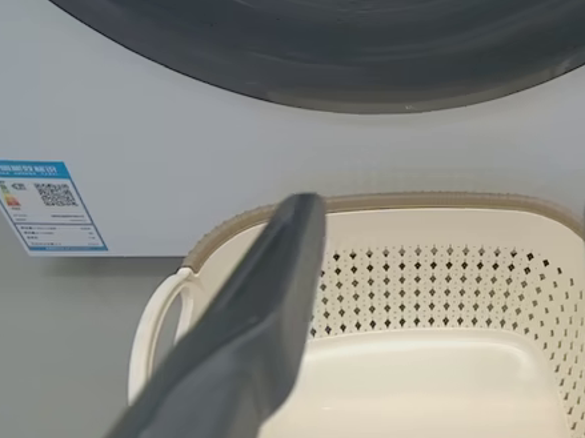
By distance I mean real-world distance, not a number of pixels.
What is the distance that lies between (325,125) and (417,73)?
112 mm

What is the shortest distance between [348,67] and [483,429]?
29.7 cm

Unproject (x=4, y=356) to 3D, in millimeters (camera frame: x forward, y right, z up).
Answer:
(607, -224, -108)

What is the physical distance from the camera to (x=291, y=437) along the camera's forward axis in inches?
20.29

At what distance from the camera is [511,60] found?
0.364 m

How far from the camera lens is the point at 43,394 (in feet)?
1.895

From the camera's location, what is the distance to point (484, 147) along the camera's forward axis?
0.478 metres

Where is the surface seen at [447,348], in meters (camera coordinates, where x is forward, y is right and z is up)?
(0.545, 0.129, -0.110)

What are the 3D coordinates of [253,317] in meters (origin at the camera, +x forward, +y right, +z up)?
(0.087, -0.004, -0.012)

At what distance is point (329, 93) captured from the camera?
15.99 inches

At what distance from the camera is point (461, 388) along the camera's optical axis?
0.522 metres

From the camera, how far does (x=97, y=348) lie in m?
0.602

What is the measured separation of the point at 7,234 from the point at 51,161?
18.5 cm

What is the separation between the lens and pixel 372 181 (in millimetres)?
518

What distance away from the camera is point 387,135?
0.480m

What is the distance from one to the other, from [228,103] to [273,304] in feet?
1.322

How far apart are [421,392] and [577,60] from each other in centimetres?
29.3
